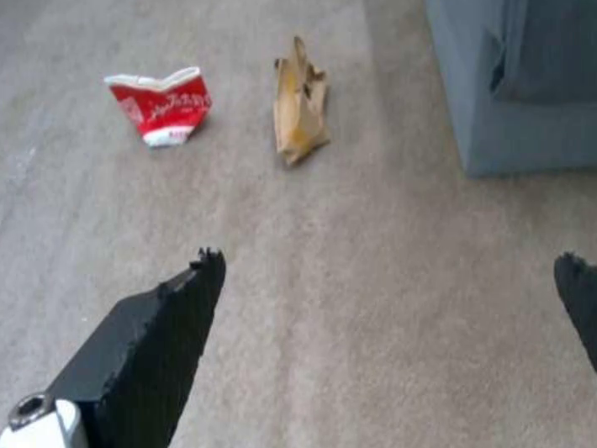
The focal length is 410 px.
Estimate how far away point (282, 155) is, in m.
0.612
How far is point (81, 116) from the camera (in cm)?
75.5
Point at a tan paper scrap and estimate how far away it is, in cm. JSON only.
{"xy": [298, 102], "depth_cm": 61.4}
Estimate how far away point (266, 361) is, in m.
0.474
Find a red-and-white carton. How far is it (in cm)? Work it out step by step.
Pixel: (160, 105)
Edges: (124, 112), (211, 103)
Size in pixels = √((211 − 124)² + (112 − 103)²) = 87 px
Real size ≈ 15.1 cm
Depth = focal length × real size / size in pixels = 410 × 15.1 / 87 = 71.2 cm
